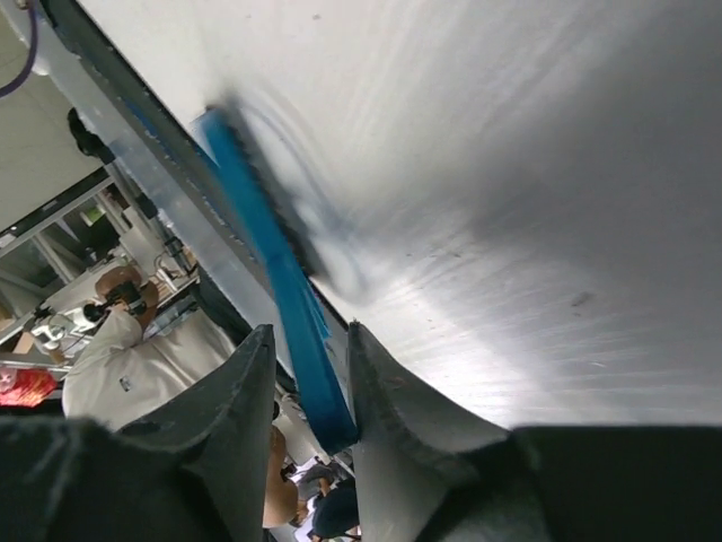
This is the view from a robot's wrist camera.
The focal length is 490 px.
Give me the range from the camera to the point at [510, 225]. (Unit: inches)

About 4.0 in.

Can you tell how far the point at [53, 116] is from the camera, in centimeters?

About 247.5 cm.

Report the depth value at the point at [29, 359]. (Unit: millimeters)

About 2535 mm.

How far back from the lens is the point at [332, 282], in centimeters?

About 23.4 cm.

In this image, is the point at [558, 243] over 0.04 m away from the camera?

Yep.

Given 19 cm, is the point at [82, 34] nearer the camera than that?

Nope.

